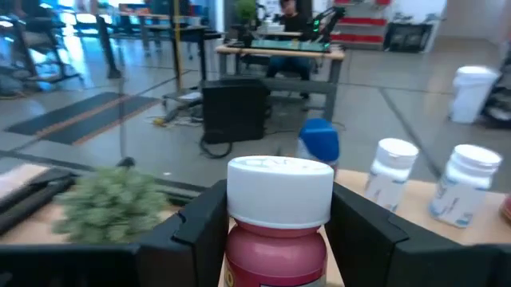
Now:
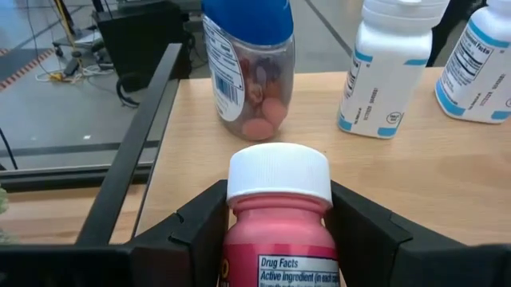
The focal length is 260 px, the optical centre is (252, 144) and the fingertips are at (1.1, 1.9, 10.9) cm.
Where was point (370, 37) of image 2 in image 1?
[377, 165]
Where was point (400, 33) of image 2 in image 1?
[391, 167]
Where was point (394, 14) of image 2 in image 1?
[388, 159]
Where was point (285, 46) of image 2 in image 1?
[334, 162]
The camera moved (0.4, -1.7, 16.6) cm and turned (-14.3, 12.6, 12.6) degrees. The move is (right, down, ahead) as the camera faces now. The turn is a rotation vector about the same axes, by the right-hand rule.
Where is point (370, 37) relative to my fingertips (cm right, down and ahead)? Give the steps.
Same point in image 1: (377, 165)
Lens distortion: small
Without the rotation = (377, 165) rotated by (14.3, -12.6, -12.6) degrees = (309, 80)
Shift in x = 309 − 370 = -61 px
Pixels from centre = 309 − 252 = 57 px
Depth = (focal length × move right − pixels from centre × move ahead) / shift = (260 × 0.4 − 57 × 16.6) / (-61) = (104 − 946.2) / (-61) = -842.2 / (-61) = 13.8 cm
Right of the camera = (x − centre x) × depth / focal length = (370 − 252) × 13.8 / 260 = 6.3 cm
Down from the camera = (y − centre y) × depth / focal length = (37 − 144) × 13.8 / 260 = -5.7 cm
Offset = (right, down, depth) − fingertips = (6.3, -5.7, 13.8) − (1.1, 1.9, 10.9) = (5.2, -7.6, 2.9) cm
Between the fingers? no
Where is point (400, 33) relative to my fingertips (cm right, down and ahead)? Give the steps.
Same point in image 1: (391, 167)
Lens distortion: small
Without the rotation = (391, 167) rotated by (14.3, -12.6, -12.6) degrees = (321, 80)
Shift in x = 321 − 400 = -79 px
Pixels from centre = 321 − 252 = 69 px
Depth = (focal length × move right − pixels from centre × move ahead) / shift = (260 × 0.4 − 69 × 16.6) / (-79) = (104 − 1145.4) / (-79) = -1041.4 / (-79) = 13.2 cm
Right of the camera = (x − centre x) × depth / focal length = (400 − 252) × 13.2 / 260 = 7.5 cm
Down from the camera = (y − centre y) × depth / focal length = (33 − 144) × 13.2 / 260 = -5.6 cm
Offset = (right, down, depth) − fingertips = (7.5, -5.6, 13.2) − (1.1, 1.9, 10.9) = (6.4, -7.5, 2.3) cm
Between the fingers? no
